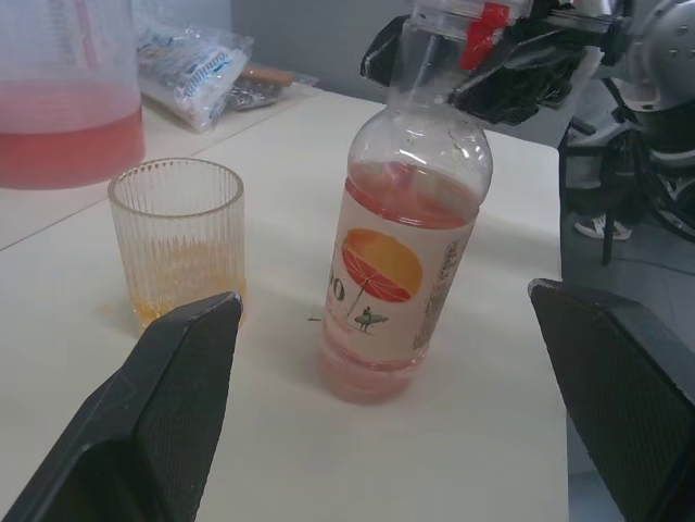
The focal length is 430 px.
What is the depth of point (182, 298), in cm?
23.4
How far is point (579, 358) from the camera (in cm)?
8.0
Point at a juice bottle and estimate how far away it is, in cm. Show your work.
Position in the image: (420, 160)
Endpoints: (347, 179), (473, 226)
Size in the image = √((473 - 347)² + (226 - 179)²) = 134 px
True size ≈ 6.0 cm
Distance from the camera = focal length × true size / size in the image = 430 × 6.0 / 134 = 19.3 cm
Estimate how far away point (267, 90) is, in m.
0.622
